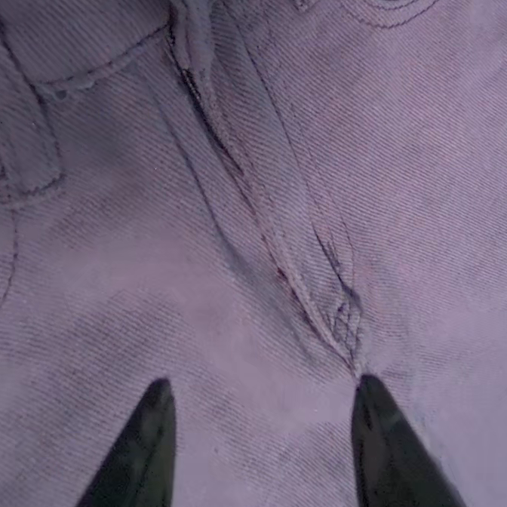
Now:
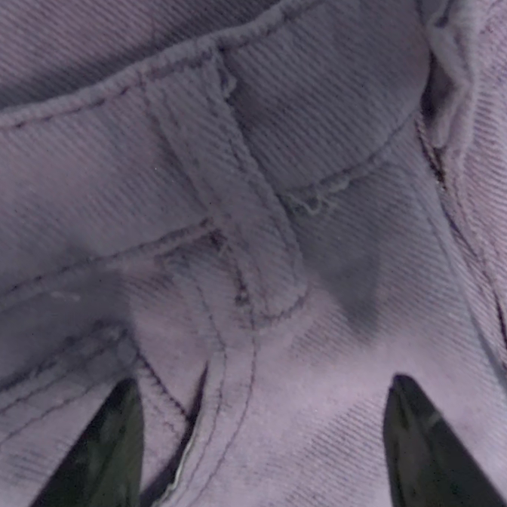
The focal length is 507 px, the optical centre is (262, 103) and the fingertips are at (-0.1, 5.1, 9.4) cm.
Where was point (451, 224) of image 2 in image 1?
[213, 138]
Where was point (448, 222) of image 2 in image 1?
[209, 136]
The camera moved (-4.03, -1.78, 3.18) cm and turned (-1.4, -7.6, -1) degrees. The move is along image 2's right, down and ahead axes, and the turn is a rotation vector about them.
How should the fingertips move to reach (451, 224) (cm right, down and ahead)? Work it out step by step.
Match in image 1: (213, 138)
Lens distortion: small
Without the rotation = (213, 138) rotated by (1.4, 7.6, 1) degrees = (280, 125)
Shift in x = 280 − 451 = -171 px
Pixels from centre = 280 − 262 = 18 px
Depth = (focal length × move right − pixels from centre × move ahead) ÷ shift = (507 × (-4.03) − 18 × 3.18) ÷ (-171) = (-2043.21 − 57.24) ÷ (-171) = -2100.45 ÷ (-171) = 12.3 cm
Right of the camera ≈ 4.6 cm
Down from the camera ≈ 2.7 cm
Offset = (right, down, depth) − fingertips = (4.6, 2.7, 12.3) − (-0.1, 5.1, 9.4) = (4.7, -2.4, 2.9) cm
Between the fingers? no
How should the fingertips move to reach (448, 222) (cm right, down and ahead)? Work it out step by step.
Match in image 1: (209, 136)
Lens distortion: small
Without the rotation = (209, 136) rotated by (1.4, 7.6, 1) degrees = (276, 123)
Shift in x = 276 − 448 = -172 px
Pixels from centre = 276 − 262 = 14 px
Depth = (focal length × move right − pixels from centre × move ahead) ÷ shift = (507 × (-4.03) − 14 × 3.18) ÷ (-172) = (-2043.21 − 44.52) ÷ (-172) = -2087.73 ÷ (-172) = 12.1 cm
Right of the camera ≈ 4.5 cm
Down from the camera ≈ 2.6 cm
Offset = (right, down, depth) − fingertips = (4.5, 2.6, 12.1) − (-0.1, 5.1, 9.4) = (4.6, -2.5, 2.7) cm
Between the fingers? no
